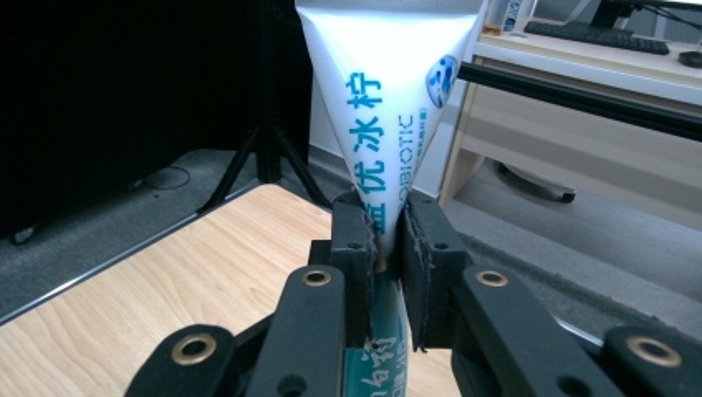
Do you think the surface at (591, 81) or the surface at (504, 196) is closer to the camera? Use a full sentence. Of the surface at (591, 81) and the surface at (504, 196), nearest the camera position is the surface at (591, 81).
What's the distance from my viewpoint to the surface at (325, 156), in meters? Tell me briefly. The scene depth at the surface at (325, 156) is 1.81 meters.
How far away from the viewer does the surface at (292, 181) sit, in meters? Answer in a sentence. The camera's distance to the surface at (292, 181) comes out to 1.75 meters.
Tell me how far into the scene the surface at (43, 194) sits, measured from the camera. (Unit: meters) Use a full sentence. As far as I can tell, the surface at (43, 194) is 1.26 meters from the camera.
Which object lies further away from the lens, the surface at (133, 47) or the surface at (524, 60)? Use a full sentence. Checking the surface at (133, 47) against the surface at (524, 60), the farther from the camera turns out to be the surface at (133, 47).
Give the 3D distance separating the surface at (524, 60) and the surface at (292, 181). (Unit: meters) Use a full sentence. The distance separating the surface at (524, 60) and the surface at (292, 181) is roughly 1.10 meters.
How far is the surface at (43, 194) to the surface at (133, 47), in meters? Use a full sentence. The surface at (43, 194) and the surface at (133, 47) sit about 0.61 meters from each other.
